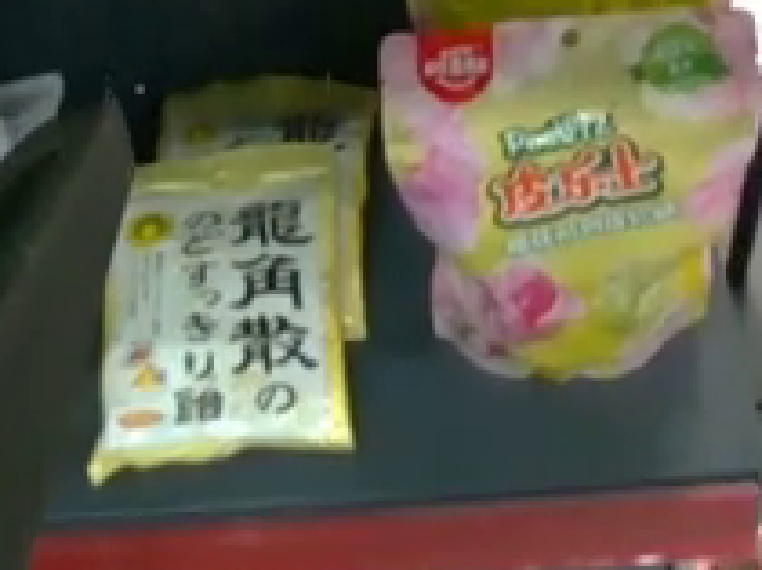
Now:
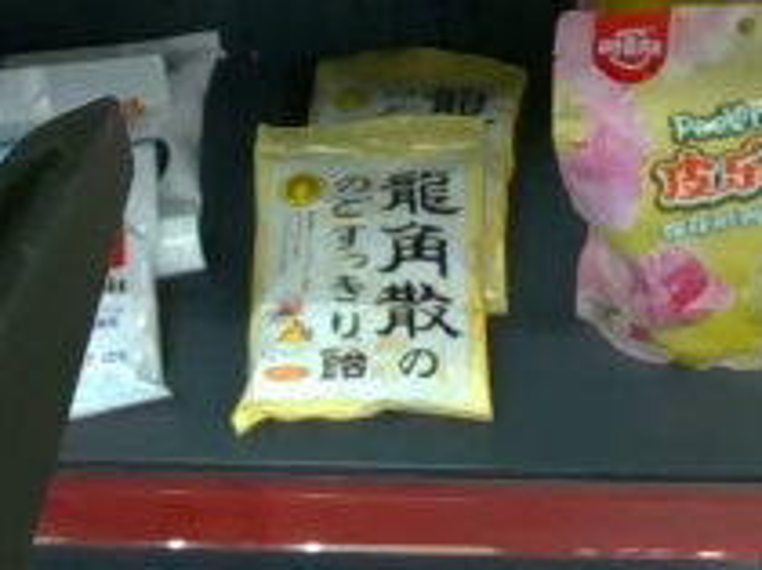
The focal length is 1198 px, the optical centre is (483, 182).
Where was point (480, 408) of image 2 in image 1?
[342, 438]
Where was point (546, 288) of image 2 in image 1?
[402, 311]
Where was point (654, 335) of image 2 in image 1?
[512, 351]
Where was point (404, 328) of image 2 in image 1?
[260, 363]
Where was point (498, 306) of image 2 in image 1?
[357, 333]
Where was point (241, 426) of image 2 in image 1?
[97, 477]
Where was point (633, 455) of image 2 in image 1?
[498, 473]
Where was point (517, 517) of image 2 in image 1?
[385, 545]
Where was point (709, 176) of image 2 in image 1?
[546, 189]
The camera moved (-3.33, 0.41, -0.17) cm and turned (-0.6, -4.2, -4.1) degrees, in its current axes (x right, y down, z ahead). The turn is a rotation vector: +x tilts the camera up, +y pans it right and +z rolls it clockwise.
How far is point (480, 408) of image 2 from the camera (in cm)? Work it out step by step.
Match in image 1: (342, 438)
Lens distortion: small
With the camera's turn undone = (342, 438) rotated by (0.6, 4.2, 4.1) degrees = (413, 416)
Shift in x = 413 - 480 = -67 px
Pixels from centre = 413 - 483 = -70 px
Depth = (focal length * move right - pixels from centre * move ahead) / shift = (1198 * (-3.33) - (-70) * (-0.17)) / (-67) = (-3989.34 - 11.9) / (-67) = -4001.24 / (-67) = 59.7 cm
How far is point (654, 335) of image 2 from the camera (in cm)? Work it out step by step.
Match in image 1: (512, 351)
Lens distortion: small
With the camera's turn undone = (512, 351) rotated by (0.6, 4.2, 4.1) degrees = (588, 344)
Shift in x = 588 - 654 = -66 px
Pixels from centre = 588 - 483 = 105 px
Depth = (focal length * move right - pixels from centre * move ahead) / shift = (1198 * (-3.33) - 105 * (-0.17)) / (-66) = (-3989.34 - (-17.85)) / (-66) = -3971.49 / (-66) = 60.2 cm
